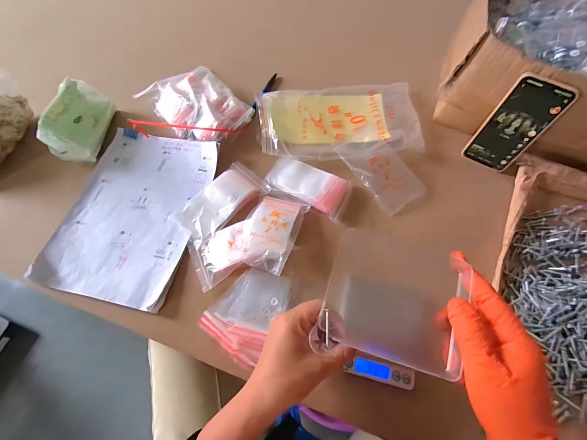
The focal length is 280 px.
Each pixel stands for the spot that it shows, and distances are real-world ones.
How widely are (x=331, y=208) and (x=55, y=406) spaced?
1319mm

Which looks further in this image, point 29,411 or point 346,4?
point 29,411

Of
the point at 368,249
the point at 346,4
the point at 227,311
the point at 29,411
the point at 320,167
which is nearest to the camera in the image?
the point at 227,311

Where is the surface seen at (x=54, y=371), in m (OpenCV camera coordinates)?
(-0.897, 0.567, 1.052)

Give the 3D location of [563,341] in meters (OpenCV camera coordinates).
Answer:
(0.354, 0.160, 0.367)

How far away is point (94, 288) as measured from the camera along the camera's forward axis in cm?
40.7

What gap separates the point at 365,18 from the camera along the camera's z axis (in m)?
0.921

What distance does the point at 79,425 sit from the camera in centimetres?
107.0

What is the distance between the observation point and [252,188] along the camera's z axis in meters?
0.470

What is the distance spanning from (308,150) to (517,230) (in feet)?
1.204

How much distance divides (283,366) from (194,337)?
0.176 meters

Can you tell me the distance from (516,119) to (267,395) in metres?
0.522

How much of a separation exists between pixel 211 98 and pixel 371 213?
362 mm

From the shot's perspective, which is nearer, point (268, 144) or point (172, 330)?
point (172, 330)

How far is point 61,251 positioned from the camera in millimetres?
433

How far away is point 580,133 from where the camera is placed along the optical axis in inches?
17.20

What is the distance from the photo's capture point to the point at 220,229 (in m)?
0.444

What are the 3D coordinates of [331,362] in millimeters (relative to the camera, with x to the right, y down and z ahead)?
(38, 143, 281)

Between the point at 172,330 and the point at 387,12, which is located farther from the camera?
the point at 387,12

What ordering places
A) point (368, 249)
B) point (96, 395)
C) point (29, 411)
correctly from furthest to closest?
point (96, 395) > point (29, 411) > point (368, 249)

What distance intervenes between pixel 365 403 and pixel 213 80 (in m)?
0.602

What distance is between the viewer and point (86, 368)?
1109 millimetres

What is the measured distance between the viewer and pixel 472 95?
0.471 m
